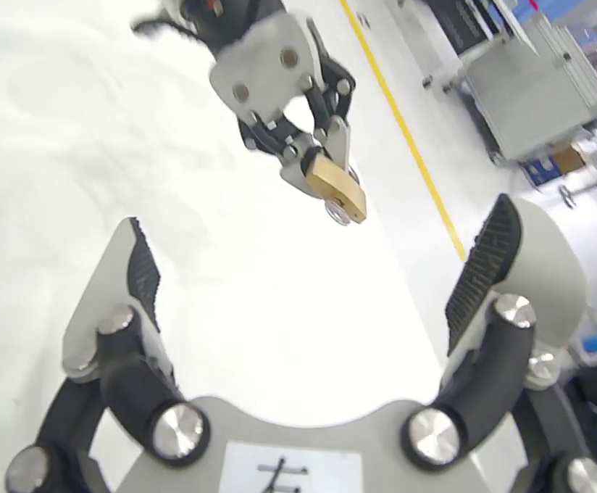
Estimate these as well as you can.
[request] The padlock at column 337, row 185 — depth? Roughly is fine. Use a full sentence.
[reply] From where the picture was taken, the padlock at column 337, row 185 is about 8 inches away.
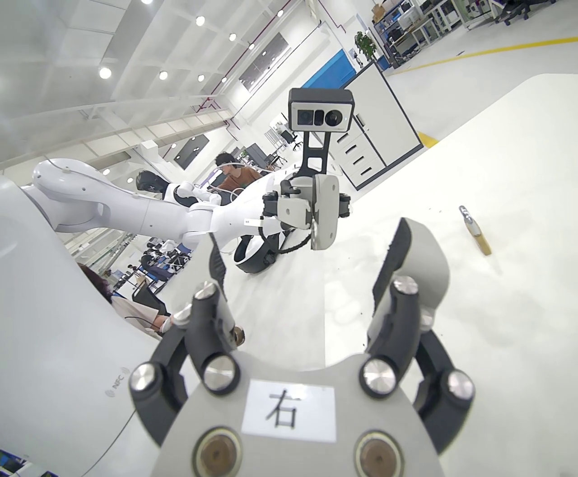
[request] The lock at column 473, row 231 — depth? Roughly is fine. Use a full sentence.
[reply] From where the picture was taken, the lock at column 473, row 231 is about 10 inches away.
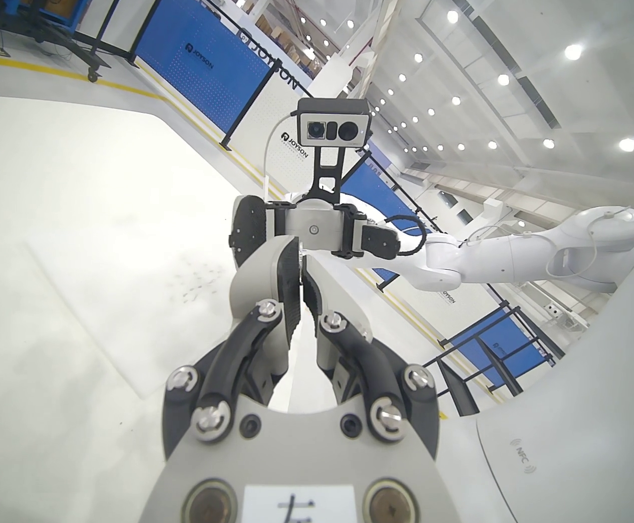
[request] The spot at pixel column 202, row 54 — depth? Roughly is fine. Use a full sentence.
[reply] From where the picture was taken, the spot at pixel column 202, row 54 is about 103 inches away.
